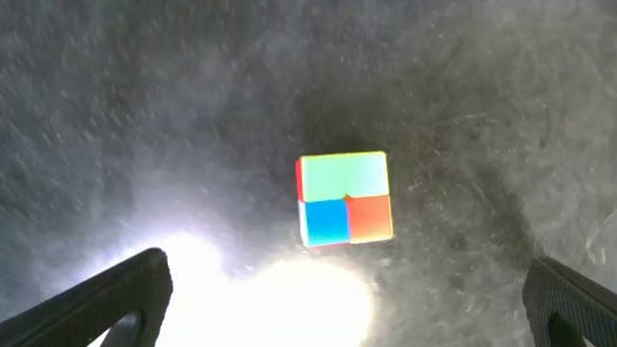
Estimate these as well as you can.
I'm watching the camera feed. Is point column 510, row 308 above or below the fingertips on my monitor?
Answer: In the photo, point column 510, row 308 is below the fingertips.
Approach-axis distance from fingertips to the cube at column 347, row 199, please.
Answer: 3.9 inches along the approach axis.
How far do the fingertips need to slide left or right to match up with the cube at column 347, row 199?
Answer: Close to 0.1 inches left.
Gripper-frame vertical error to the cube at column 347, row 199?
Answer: It's 2.1 inches down in the gripper's frame.
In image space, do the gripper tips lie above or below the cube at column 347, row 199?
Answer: The gripper tips appear below the cube at column 347, row 199 in the camera image.
